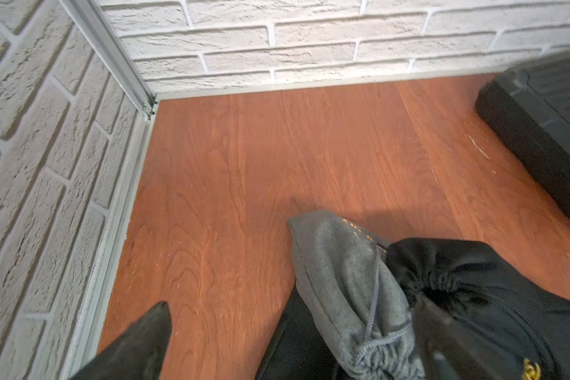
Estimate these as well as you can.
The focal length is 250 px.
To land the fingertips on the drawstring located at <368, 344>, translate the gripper 5.1 cm right, 8.6 cm down and 3.6 cm forward.
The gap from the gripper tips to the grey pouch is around 12.9 cm.
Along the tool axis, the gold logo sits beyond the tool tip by 4.4 cm.
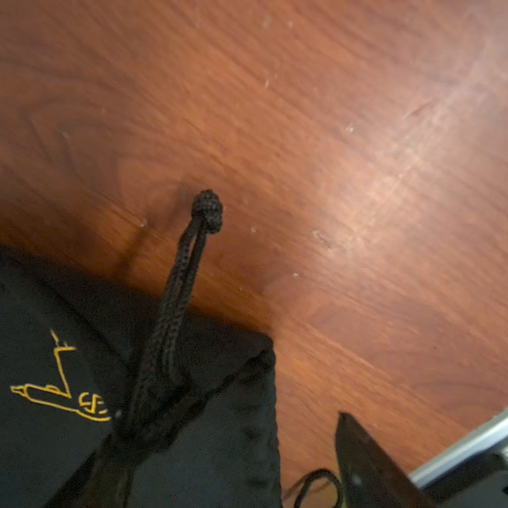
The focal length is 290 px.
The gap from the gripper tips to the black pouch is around 12.8 cm.
